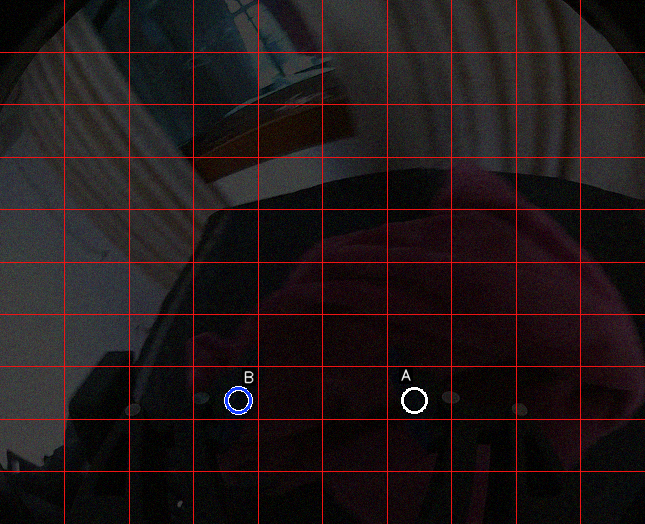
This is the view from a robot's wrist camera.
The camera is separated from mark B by 7.8 centimeters.
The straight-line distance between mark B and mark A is 6.2 centimeters.
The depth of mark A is 7.7 centimeters.
